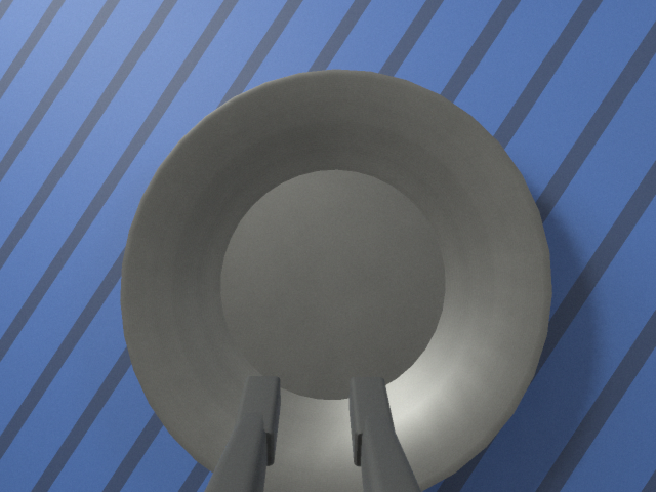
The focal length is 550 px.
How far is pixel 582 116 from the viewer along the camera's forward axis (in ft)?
0.770

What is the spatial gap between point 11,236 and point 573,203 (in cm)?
27.7

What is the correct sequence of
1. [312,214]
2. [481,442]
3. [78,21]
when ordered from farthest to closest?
[78,21] → [312,214] → [481,442]

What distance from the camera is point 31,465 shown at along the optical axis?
0.267 m

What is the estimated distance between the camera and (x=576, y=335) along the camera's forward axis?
0.223 m

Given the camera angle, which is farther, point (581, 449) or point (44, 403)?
point (44, 403)

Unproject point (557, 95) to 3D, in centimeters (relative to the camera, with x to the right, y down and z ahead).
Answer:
(10.0, -6.5, 23.8)

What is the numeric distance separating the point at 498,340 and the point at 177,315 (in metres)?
0.139

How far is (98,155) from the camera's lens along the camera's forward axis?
28.4cm

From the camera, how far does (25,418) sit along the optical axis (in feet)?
0.892

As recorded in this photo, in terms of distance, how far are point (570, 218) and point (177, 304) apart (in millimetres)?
176

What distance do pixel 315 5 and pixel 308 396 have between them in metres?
0.186

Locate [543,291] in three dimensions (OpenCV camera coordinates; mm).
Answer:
(81, 17, 206)

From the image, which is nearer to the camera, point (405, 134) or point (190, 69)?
point (405, 134)

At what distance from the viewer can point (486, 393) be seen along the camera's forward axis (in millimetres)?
210

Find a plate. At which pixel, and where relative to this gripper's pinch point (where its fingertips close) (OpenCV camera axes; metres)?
(337, 275), offset (0.007, -0.020, 0.120)

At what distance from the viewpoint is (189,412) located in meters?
0.234

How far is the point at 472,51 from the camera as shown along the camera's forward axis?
0.249 metres
